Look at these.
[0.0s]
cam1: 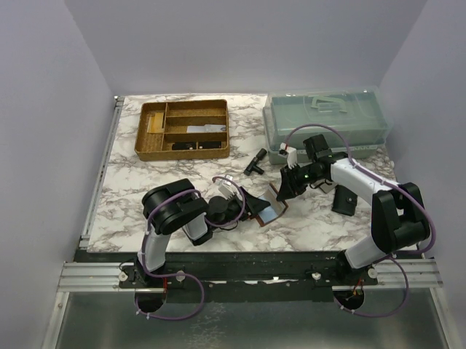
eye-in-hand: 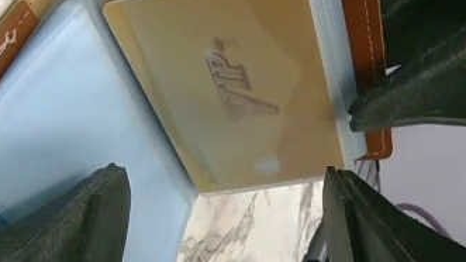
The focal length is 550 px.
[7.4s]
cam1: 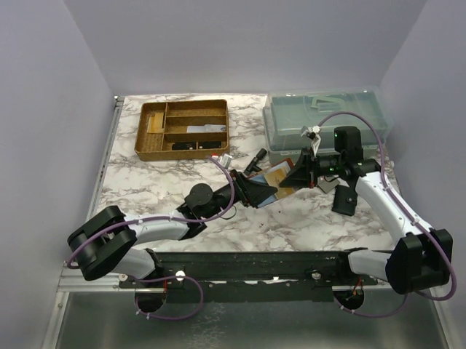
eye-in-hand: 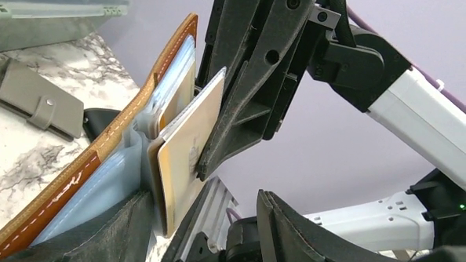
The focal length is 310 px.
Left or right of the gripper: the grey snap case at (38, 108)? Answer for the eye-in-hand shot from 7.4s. left
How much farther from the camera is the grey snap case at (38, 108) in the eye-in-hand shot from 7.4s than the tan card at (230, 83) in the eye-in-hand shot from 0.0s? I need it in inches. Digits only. 7.9
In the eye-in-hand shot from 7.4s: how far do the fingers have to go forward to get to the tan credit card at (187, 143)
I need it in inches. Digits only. 0.6
